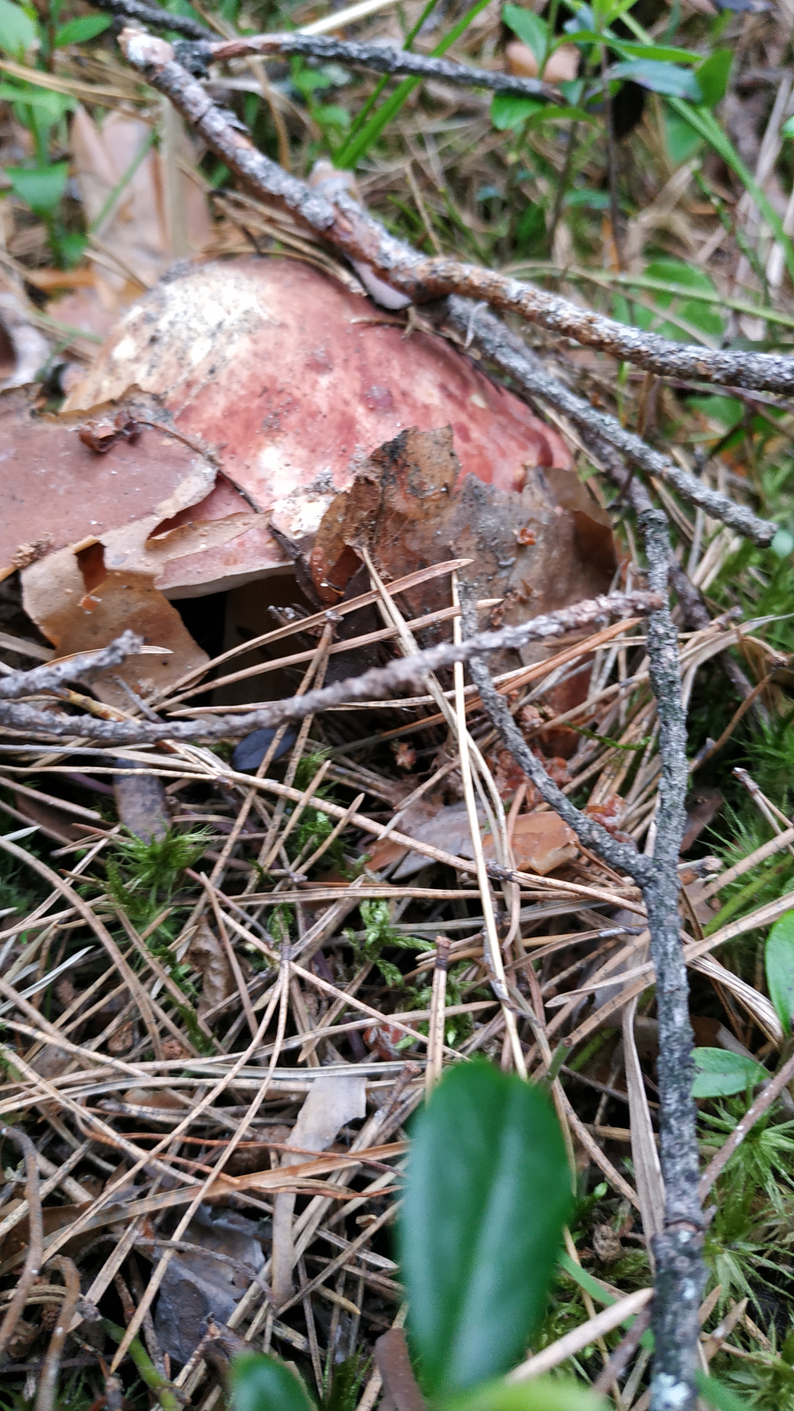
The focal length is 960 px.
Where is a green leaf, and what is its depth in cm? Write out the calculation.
Pixel: (480, 1225)
Edges: (458, 1391), (497, 1070)
Size in pixels = sqrt((497 - 458)**2 + (1391 - 1070)**2) = 323 px
Real size ~ 2.4 cm
Depth = focal length * real size / size in pixels = 960 * 2.4 / 323 = 7.1 cm
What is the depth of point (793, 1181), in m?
0.107
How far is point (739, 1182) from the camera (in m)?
0.105
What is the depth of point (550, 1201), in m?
0.071
